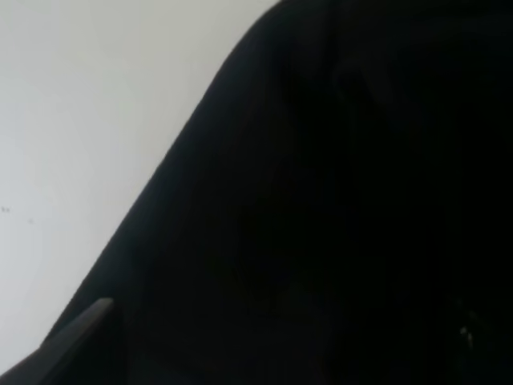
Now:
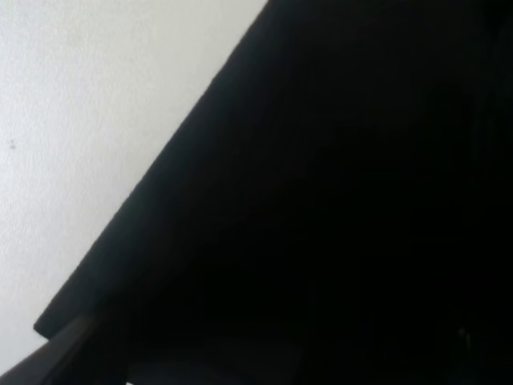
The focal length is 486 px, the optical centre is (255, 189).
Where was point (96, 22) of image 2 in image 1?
[92, 140]
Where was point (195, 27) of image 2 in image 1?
[154, 139]
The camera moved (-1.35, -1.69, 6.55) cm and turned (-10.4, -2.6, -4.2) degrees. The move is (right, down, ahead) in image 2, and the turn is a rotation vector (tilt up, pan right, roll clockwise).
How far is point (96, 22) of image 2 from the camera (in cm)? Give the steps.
Match in image 1: (92, 140)
Lens distortion: small
Without the rotation = (92, 140) rotated by (10.4, 2.6, 4.2) degrees = (118, 38)
Disparity in x = 118 − 96 = 22 px
Pixels from centre = 118 − 255 = -137 px
Depth = (focal length × move right − pixels from centre × move ahead) ÷ disparity = (486 × (-1.35) − (-137) × 6.55) ÷ 22 = (-656.1 − (-897.35)) ÷ 22 = 241.25 ÷ 22 = 11.0 cm
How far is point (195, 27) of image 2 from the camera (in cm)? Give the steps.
Match in image 1: (154, 139)
Lens distortion: small
Without the rotation = (154, 139) rotated by (10.4, 2.6, 4.2) degrees = (181, 41)
Disparity in x = 181 − 195 = -14 px
Pixels from centre = 181 − 255 = -74 px
Depth = (focal length × move right − pixels from centre × move ahead) ÷ disparity = (486 × (-1.35) − (-74) × 6.55) ÷ (-14) = (-656.1 − (-484.7)) ÷ (-14) = -171.4 ÷ (-14) = 12.2 cm
